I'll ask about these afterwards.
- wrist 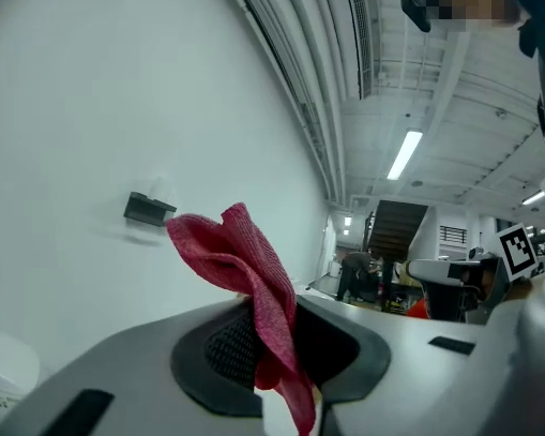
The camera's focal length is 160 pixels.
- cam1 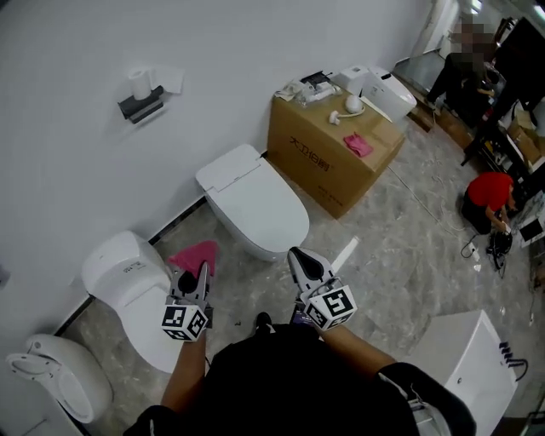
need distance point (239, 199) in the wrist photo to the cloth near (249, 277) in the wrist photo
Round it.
approximately 1.0 m
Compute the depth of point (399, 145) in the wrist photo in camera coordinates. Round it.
approximately 1.8 m
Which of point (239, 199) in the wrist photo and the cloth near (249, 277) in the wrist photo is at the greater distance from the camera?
point (239, 199) in the wrist photo
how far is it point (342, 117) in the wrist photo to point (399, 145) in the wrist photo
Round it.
approximately 0.9 m
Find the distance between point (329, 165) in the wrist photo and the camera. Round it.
approximately 2.3 m
